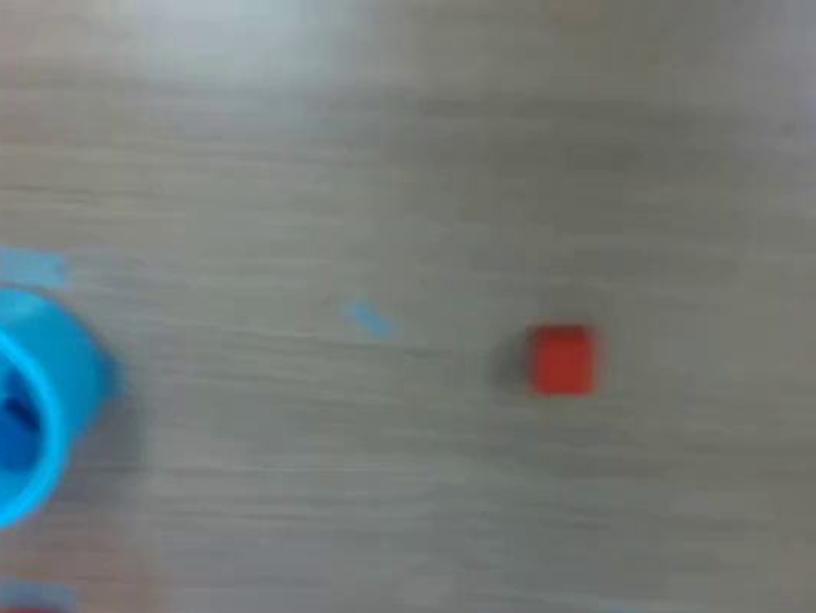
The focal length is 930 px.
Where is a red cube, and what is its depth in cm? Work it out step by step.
Pixel: (564, 349)
Edges: (562, 324), (562, 394)
Apparent size = 394 - 324 = 70 px
Real size ≈ 3.3 cm
Depth = focal length · real size / apparent size = 930 · 3.3 / 70 = 43.8 cm
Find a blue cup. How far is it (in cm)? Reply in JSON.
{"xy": [0, 373], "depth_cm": 44.9}
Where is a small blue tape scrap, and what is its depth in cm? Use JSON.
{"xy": [23, 266], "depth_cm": 43.5}
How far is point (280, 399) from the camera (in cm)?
45.1
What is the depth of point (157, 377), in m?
0.450
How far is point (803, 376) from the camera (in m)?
0.435
